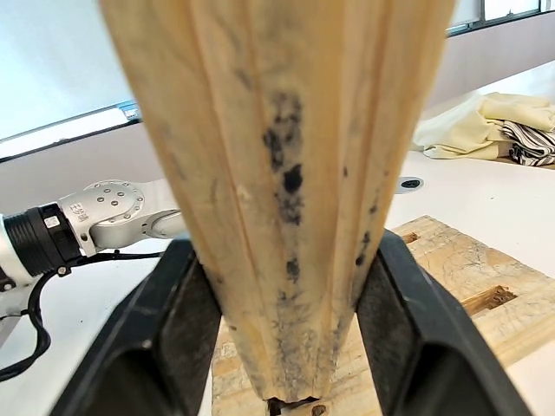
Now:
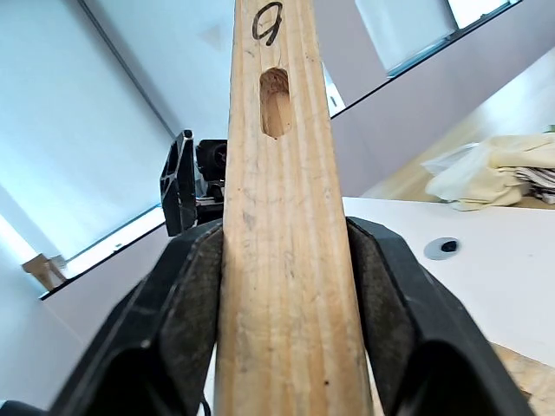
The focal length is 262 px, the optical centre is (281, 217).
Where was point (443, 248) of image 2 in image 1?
[404, 184]
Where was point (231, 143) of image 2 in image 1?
moved
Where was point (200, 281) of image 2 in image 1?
on the gripper
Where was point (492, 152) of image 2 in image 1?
[487, 100]
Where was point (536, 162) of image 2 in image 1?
[527, 119]
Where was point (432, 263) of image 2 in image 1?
hidden
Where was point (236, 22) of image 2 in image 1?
out of view
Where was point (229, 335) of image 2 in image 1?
moved
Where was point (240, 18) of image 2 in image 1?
out of view
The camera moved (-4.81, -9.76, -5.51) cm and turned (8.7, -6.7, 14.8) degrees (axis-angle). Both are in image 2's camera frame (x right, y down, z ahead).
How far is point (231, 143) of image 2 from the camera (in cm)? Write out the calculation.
Match in image 1: it moved, so can't triangulate
Depth ≈ 9.8 cm
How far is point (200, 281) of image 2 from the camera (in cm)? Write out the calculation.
Match in image 1: it moves with the camera, so can't triangulate
Depth ≈ 6.6 cm
